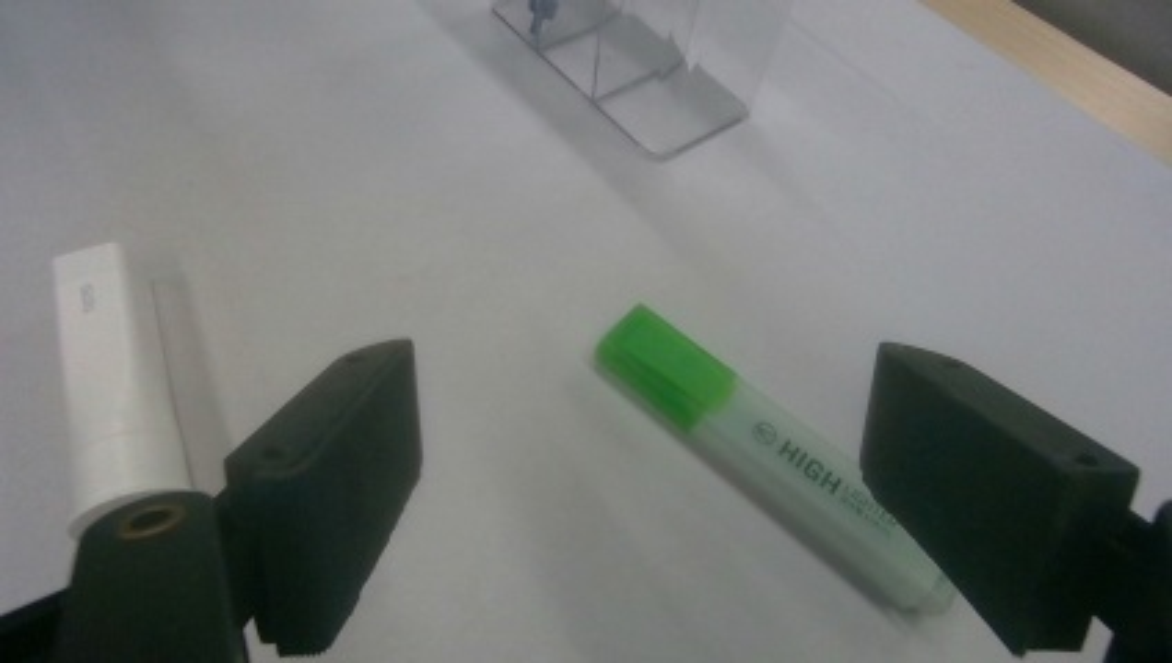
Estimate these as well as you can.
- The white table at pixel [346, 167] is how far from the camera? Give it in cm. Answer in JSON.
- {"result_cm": 23.3}
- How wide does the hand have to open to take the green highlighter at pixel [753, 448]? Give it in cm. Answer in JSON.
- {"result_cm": 2.7}
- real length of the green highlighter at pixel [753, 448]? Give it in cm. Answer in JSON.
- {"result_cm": 12.2}
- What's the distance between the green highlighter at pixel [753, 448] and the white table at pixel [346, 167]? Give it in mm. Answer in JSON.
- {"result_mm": 182}
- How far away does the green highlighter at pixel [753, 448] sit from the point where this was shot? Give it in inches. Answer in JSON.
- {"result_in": 6.8}
